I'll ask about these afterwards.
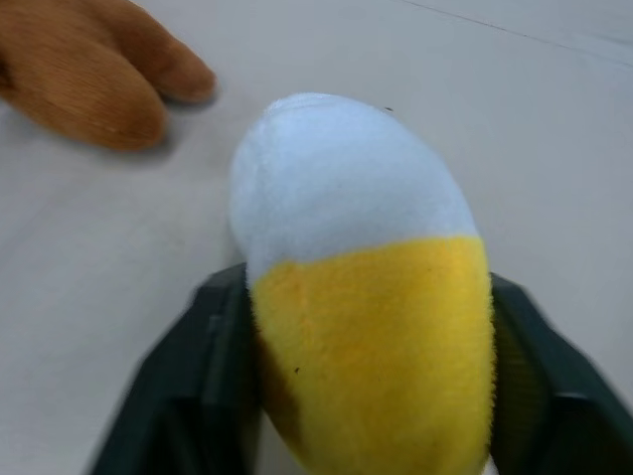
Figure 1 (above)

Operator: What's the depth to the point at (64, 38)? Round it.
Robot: 12 centimetres.
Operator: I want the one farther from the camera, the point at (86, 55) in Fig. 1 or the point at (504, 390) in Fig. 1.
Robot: The point at (86, 55) in Fig. 1.
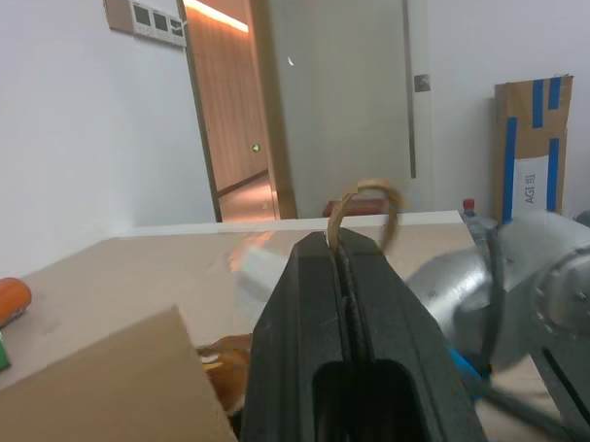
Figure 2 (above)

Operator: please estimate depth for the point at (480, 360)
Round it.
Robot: 21 centimetres.
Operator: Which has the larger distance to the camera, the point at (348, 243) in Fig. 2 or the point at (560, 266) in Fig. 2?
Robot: The point at (560, 266) in Fig. 2.
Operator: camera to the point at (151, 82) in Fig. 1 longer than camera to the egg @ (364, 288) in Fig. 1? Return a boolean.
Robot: True
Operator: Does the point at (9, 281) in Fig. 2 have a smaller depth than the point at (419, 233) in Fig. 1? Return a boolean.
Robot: False
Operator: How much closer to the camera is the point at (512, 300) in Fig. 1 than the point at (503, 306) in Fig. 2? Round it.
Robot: 12 centimetres.
